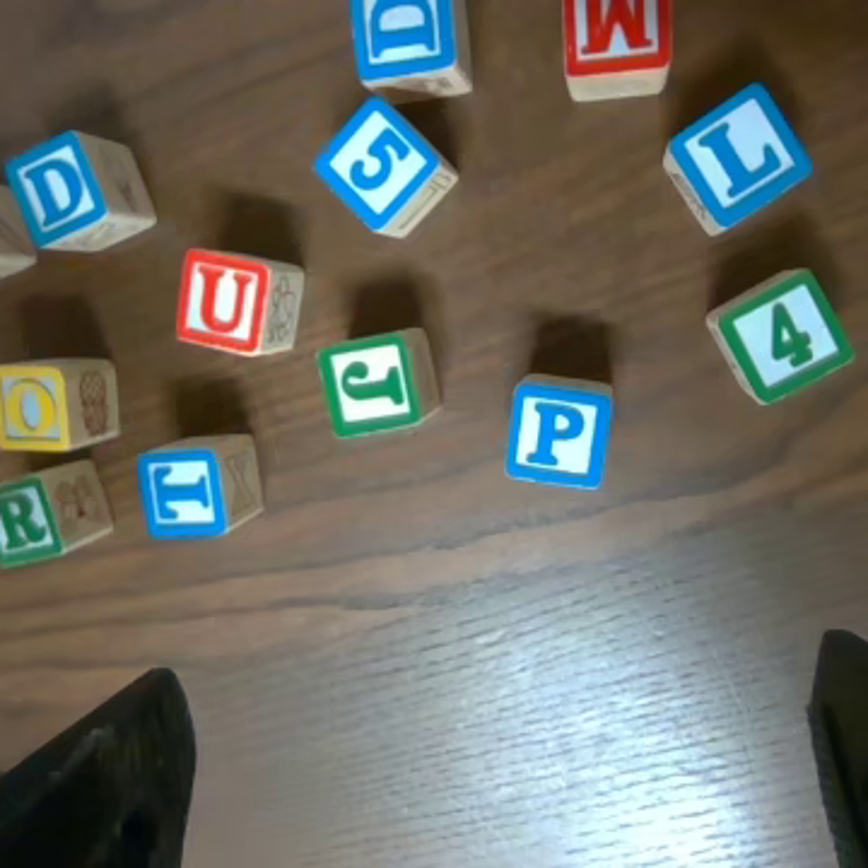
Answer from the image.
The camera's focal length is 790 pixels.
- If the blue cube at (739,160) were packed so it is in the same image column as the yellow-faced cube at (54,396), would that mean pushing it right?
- No
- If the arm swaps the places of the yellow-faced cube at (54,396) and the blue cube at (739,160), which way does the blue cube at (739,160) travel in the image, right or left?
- Left
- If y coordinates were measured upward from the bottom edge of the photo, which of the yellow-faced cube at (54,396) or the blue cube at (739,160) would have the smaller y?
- The yellow-faced cube
